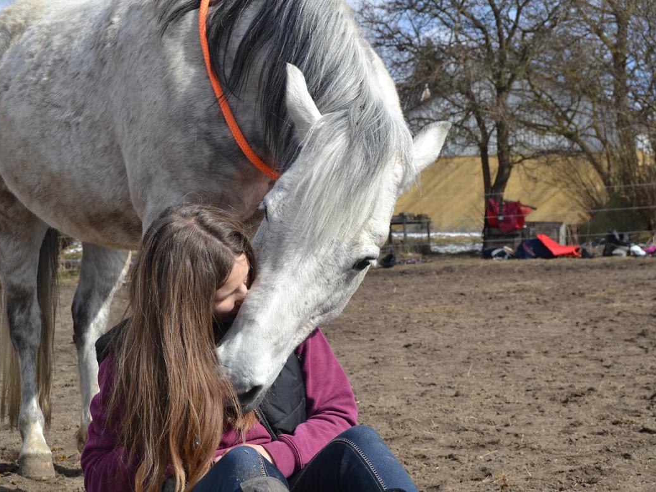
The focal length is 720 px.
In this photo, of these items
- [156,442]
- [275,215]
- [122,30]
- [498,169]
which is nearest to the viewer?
[156,442]

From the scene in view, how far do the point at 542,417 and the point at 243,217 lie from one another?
70.0 inches

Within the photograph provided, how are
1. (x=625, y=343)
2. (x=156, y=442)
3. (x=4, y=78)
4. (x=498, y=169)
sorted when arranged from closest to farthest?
(x=156, y=442) → (x=4, y=78) → (x=625, y=343) → (x=498, y=169)

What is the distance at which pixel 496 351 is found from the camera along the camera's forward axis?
4.66 metres

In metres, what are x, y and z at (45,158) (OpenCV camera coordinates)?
(-1.17, -0.37, 3.00)

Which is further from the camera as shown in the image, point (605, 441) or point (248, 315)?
point (605, 441)

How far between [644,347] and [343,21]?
3276 mm

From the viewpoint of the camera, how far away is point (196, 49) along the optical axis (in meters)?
2.45

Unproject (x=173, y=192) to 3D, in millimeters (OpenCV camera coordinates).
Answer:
(-518, -181, 2417)

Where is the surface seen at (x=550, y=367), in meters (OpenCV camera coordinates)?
(1.31, 0.72, 4.21)

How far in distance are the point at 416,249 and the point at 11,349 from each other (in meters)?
10.1

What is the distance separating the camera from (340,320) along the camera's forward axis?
6.23m

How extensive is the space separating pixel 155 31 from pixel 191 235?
1192mm

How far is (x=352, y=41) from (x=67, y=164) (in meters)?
1.31

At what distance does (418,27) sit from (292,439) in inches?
485

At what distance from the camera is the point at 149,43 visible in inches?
100

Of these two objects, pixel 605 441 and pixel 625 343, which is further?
pixel 625 343

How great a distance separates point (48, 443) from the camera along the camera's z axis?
3412 millimetres

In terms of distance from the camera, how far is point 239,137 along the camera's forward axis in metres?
2.32

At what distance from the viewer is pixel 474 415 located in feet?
11.1

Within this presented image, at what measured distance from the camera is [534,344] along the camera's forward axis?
4865 millimetres

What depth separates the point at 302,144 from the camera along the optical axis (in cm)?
201

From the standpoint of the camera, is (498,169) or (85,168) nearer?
(85,168)
